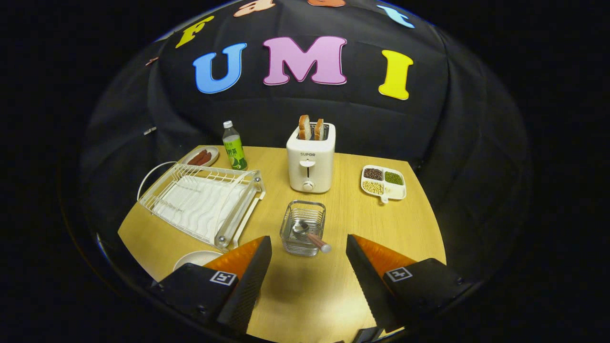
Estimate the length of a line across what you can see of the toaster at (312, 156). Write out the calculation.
Real span ≈ 11.0 cm
Endpoints: (288, 155), (333, 158)
Apparent span = √((333 − 288)² + (158 − 155)²) = 45 px
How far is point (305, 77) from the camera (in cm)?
51.2
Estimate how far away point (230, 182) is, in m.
0.465
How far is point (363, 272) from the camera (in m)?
0.088
